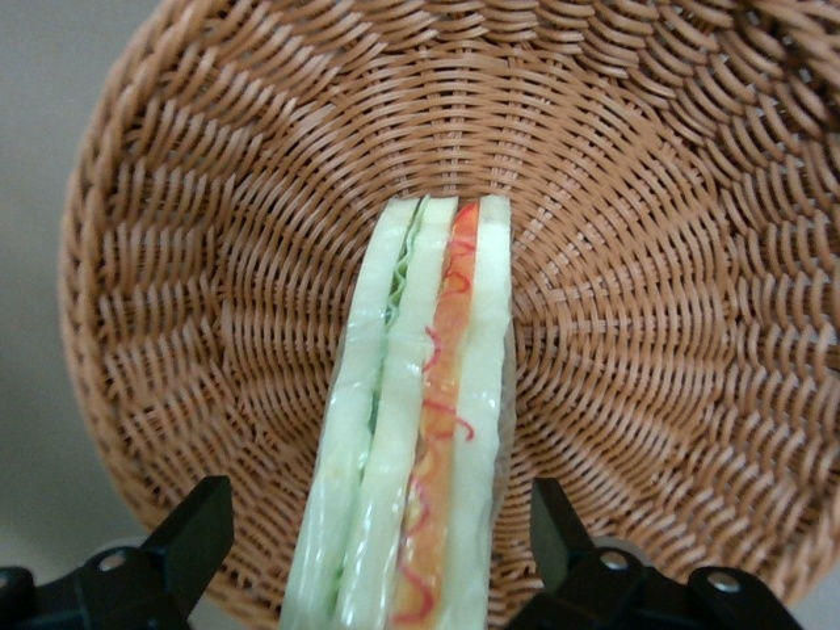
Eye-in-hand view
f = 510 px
forward distance from the fingertips along the gripper's pointing direction to the basket at 656,198: 4.6 centimetres
Tool tip up/down in camera frame to the sandwich at 420,420: up
the basket at 656,198 lateral side relative to the gripper: right
lateral correction for the sandwich at 420,420: 1.1 centimetres right
